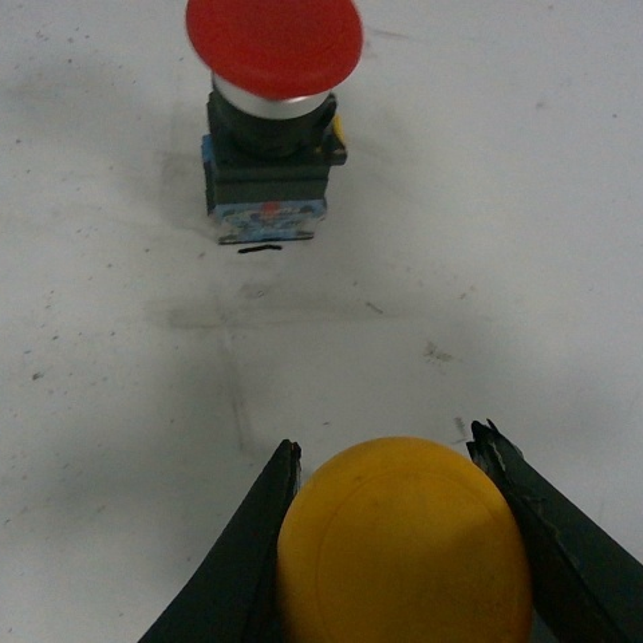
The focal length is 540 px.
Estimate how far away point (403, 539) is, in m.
0.072
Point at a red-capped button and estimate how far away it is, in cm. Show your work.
Pixel: (283, 50)
Edges: (196, 50), (361, 50)
Size in the image = 361 - 196 = 165 px
Actual size ~ 3.5 cm
Distance from the camera = focal length * actual size / size in the image = 540 * 3.5 / 165 = 11.5 cm
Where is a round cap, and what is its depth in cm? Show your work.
Pixel: (401, 548)
Edges: (279, 540), (520, 540)
Size in the image = 520 - 279 = 241 px
Actual size ~ 3.5 cm
Distance from the camera = focal length * actual size / size in the image = 540 * 3.5 / 241 = 7.8 cm
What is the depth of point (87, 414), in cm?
15.2
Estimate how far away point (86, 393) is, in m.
0.154
